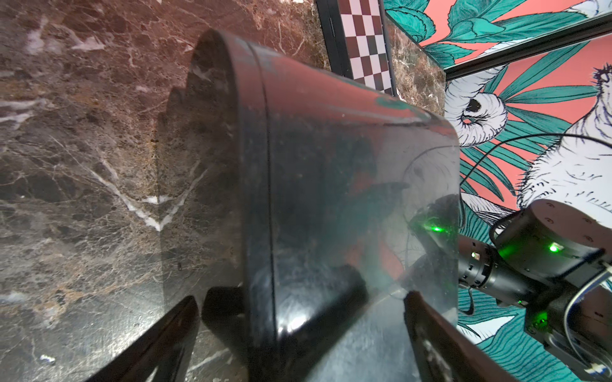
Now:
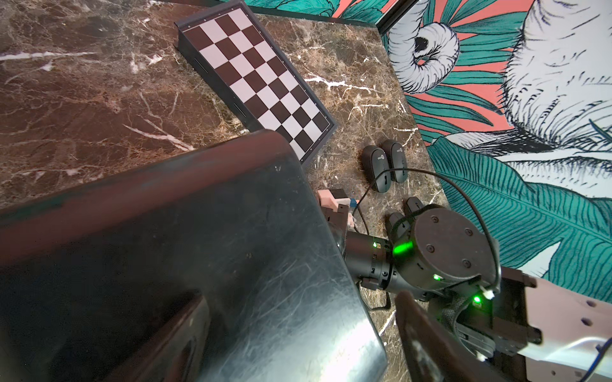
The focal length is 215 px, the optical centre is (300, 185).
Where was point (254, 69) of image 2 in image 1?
[369, 55]
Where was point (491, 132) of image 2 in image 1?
[499, 206]
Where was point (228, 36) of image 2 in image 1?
[362, 15]
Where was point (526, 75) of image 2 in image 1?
[548, 173]
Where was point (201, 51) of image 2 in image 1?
[342, 15]
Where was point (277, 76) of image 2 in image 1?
[381, 72]
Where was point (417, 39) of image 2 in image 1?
[472, 100]
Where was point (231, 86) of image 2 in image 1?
[350, 58]
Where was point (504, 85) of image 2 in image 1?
[527, 173]
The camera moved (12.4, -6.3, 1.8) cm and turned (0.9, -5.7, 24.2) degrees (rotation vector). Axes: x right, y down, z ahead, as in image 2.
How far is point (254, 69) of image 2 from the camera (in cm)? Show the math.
In image 1: (369, 55)
Lens distortion: small, but non-square pixels can throw off triangulation
Depth ≈ 32.3 cm
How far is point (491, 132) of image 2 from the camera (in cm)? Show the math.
In image 1: (499, 206)
Lens distortion: small
Without the rotation = (499, 206) rotated by (-0.9, 5.7, -24.2) degrees = (533, 115)
Disparity in x = 533 - 491 = 42 px
Pixels from centre = 533 - 300 = 233 px
Depth = (focal length · move right - pixels from centre · move ahead) / disparity = (215 · 12.4 - 233 · 1.8) / 42 = (2666 - 419.4) / 42 = 2246.6 / 42 = 53.5 cm
